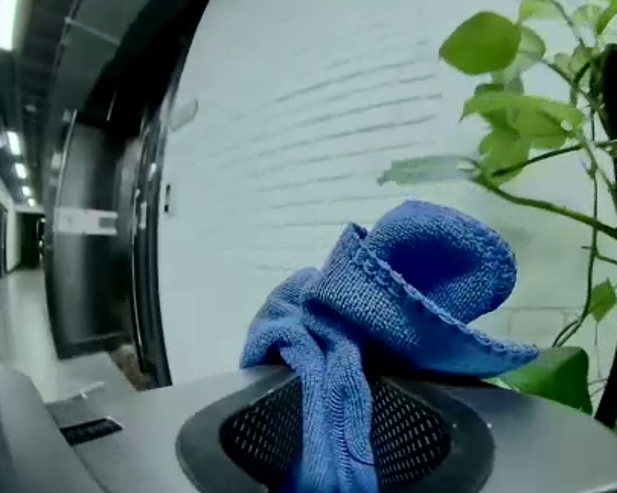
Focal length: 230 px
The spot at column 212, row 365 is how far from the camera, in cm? approximately 98.8 cm
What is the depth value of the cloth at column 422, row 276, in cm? approximately 8.6 cm
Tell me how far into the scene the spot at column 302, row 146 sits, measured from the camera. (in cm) approximately 70.5 cm
